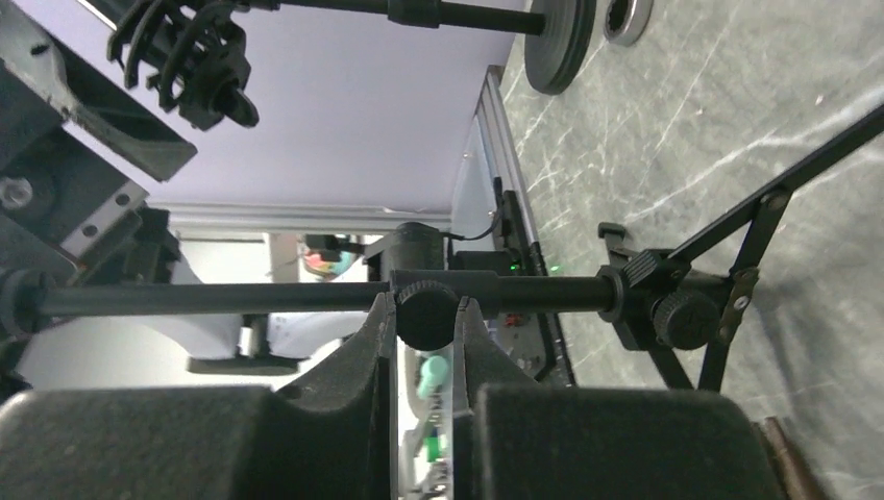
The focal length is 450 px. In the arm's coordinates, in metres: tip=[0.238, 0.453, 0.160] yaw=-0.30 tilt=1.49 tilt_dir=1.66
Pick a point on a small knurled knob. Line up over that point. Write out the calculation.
Small knurled knob: at (686, 313)
Going straight down, the gripper lands at: (661, 312)
Offset right in the picture ≈ 0.007 m
Offset up in the picture ≈ -0.001 m
Picture right, in the arm's axes = (cos(yaw), sin(yaw)) = (cos(-0.30), sin(-0.30)) = (0.955, -0.296)
Picture up, in the arm's axes = (-sin(yaw), cos(yaw)) = (0.296, 0.955)
Move = offset right * picture right + offset up * picture up = 0.007 * (0.955, -0.296) + (-0.001) * (0.296, 0.955) = (0.006, -0.003) m
Target = tip + move = (0.238, 0.453) + (0.006, -0.003) = (0.244, 0.450) m
Length of the move = sqrt(0.006^2 + (-0.003)^2) = 0.007 m
Lined up before the move (within 0.02 m)? 0.007 < 0.02, so yes
